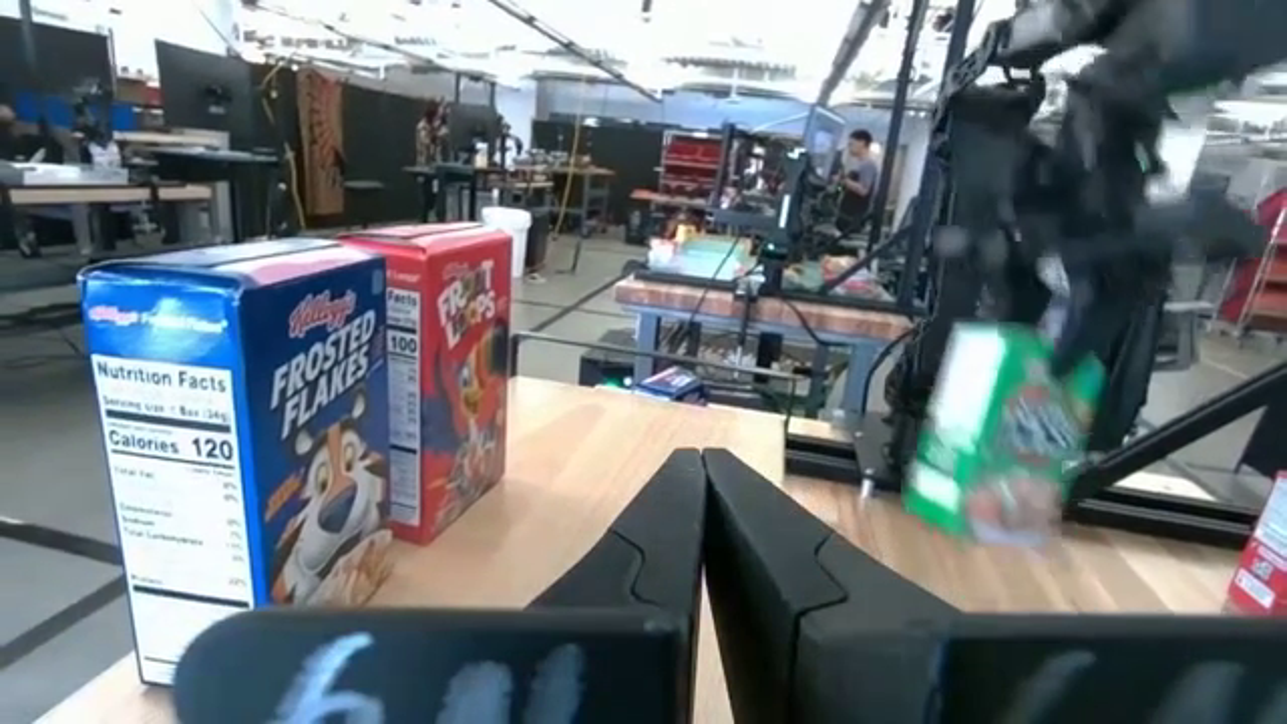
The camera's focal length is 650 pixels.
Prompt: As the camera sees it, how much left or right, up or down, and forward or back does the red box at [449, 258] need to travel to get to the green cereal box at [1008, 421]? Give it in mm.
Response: 287 millimeters right; 73 millimeters down; 133 millimeters forward

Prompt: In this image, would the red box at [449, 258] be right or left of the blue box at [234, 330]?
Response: right

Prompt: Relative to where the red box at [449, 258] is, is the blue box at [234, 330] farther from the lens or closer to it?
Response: closer

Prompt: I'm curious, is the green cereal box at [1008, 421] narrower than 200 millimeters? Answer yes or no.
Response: yes

